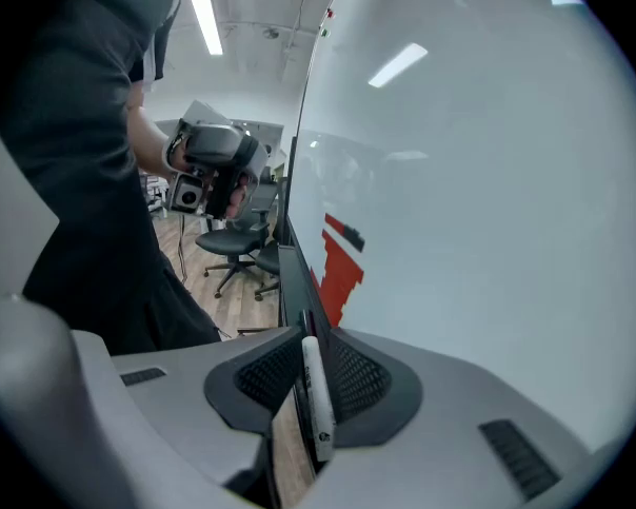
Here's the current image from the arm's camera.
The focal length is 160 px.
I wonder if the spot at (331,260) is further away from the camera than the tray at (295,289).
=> No.
